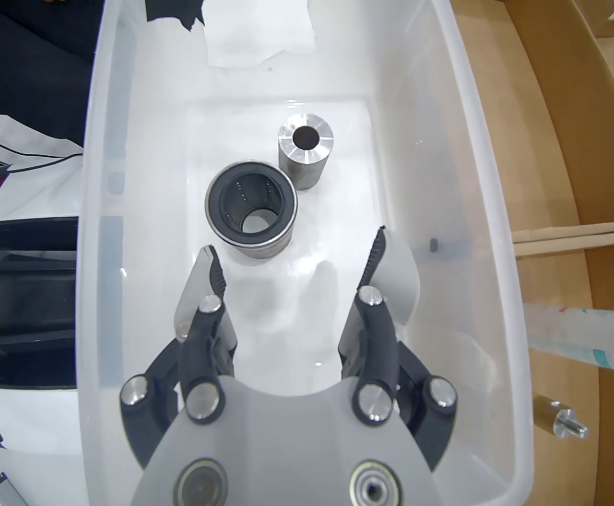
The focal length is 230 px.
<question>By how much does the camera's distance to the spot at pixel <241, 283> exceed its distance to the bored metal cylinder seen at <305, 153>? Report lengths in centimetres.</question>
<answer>Looks like 3.5 centimetres.</answer>
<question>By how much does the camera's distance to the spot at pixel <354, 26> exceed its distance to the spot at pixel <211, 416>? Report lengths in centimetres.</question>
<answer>Looks like 9.5 centimetres.</answer>
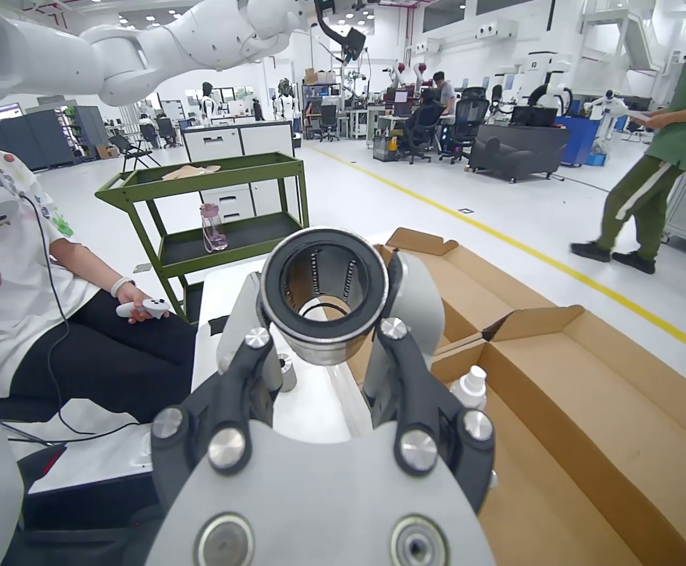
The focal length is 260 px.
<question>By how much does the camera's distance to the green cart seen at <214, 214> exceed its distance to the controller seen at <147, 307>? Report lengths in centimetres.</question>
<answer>Looks like 49.3 centimetres.</answer>
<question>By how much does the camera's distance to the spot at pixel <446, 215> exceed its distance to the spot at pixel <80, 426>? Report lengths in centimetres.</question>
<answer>Looks like 179.9 centimetres.</answer>
